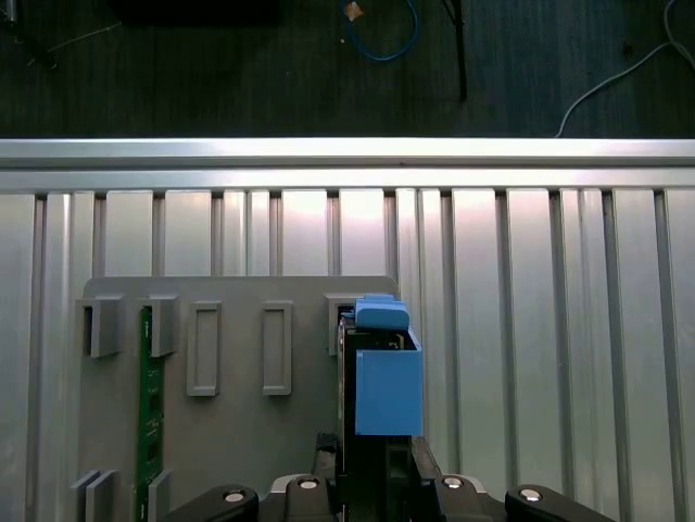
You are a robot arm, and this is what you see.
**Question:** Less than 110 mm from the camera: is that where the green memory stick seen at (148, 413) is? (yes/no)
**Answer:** No.

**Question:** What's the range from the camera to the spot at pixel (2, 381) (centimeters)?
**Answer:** ~27.7 cm.

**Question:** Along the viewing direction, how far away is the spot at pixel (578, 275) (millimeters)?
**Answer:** ~305 mm.

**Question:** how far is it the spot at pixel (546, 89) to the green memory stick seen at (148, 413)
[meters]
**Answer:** ~1.277 m.

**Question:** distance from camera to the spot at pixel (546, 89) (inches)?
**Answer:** ~46.4 in.

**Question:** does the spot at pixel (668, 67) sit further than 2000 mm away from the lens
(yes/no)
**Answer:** No.

